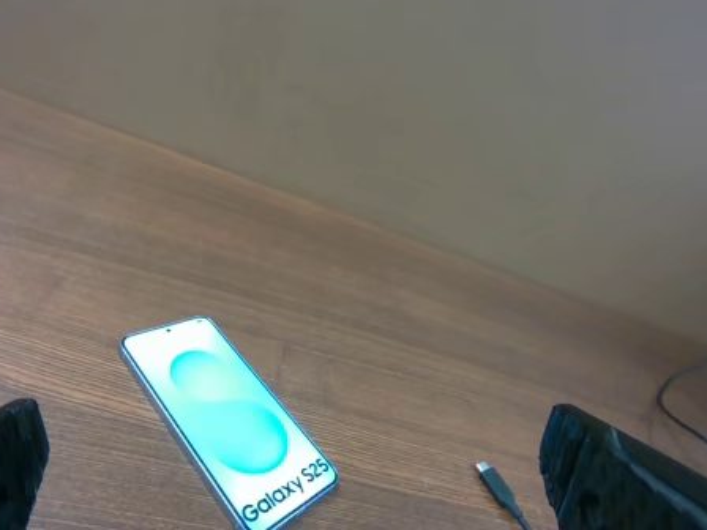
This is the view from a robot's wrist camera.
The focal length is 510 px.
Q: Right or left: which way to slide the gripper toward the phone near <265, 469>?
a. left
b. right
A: a
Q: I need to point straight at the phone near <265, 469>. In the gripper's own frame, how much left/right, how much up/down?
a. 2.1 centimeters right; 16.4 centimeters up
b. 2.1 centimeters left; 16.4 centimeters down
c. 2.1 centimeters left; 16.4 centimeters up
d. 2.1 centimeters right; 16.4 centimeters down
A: b
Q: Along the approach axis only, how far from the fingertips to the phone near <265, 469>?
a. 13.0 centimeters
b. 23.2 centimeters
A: a
